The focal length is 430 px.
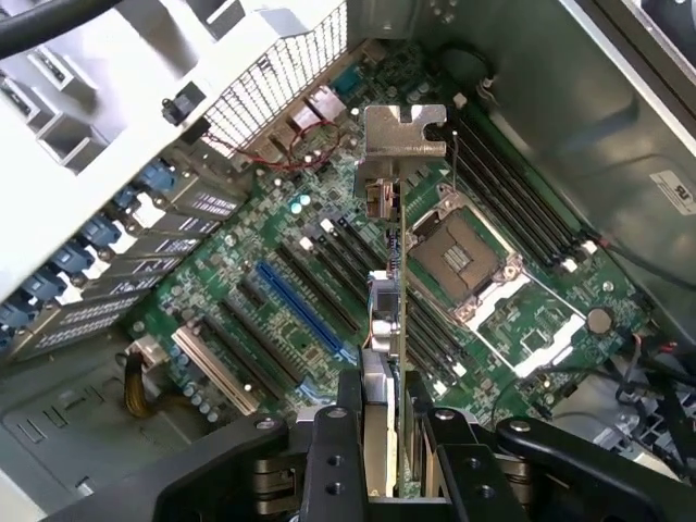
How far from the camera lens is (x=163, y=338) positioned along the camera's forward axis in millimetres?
339

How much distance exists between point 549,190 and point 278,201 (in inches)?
8.29

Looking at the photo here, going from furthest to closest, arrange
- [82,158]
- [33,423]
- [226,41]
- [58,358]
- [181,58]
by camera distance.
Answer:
[181,58] → [82,158] → [58,358] → [33,423] → [226,41]

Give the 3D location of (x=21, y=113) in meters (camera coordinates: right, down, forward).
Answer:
(-0.247, -0.116, 0.321)

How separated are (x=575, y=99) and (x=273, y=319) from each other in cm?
25.0

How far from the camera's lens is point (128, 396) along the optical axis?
0.271 meters

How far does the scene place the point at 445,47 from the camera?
30.3 cm

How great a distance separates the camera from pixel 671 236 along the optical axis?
0.838ft

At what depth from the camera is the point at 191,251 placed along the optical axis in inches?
13.20

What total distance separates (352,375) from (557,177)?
0.256 m

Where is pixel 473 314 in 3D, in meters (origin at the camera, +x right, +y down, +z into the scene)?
(0.096, 0.037, 0.326)

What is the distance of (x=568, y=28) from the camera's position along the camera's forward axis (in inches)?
7.56

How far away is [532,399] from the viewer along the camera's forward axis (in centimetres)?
33.6

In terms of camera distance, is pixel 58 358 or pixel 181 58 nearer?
pixel 58 358

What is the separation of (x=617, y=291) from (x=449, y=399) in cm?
15.7

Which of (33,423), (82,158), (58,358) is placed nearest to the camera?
(33,423)

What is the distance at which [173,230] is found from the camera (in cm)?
26.1

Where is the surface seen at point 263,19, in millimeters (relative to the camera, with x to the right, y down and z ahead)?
(-35, -104, 179)

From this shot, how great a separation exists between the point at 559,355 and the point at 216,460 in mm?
255

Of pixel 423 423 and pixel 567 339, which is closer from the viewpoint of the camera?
pixel 423 423

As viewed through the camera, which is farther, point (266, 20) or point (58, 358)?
point (58, 358)

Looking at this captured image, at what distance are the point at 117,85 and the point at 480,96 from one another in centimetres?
28.6

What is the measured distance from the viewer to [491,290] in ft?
1.071
